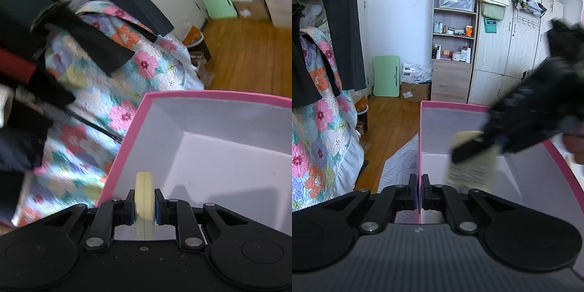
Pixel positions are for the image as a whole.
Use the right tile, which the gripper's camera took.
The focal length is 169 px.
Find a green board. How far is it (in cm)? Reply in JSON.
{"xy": [385, 75], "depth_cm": 218.3}
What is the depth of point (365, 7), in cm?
157.2
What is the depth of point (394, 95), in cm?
230.0
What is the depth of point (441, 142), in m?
0.294
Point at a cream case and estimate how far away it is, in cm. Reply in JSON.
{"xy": [472, 173], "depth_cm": 15.4}
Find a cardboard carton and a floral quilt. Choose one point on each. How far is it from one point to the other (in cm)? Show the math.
Cardboard carton: at (415, 91), depth ≈ 209.3 cm
Floral quilt: at (303, 146), depth ≈ 56.1 cm
Offset in the image plane ≈ 77.7 cm
Depth offset = 209.3 - 56.1 = 153.2 cm
Total distance = √(offset in the image plane² + depth offset²) = √(77.7² + 153.2²) = 171.8 cm
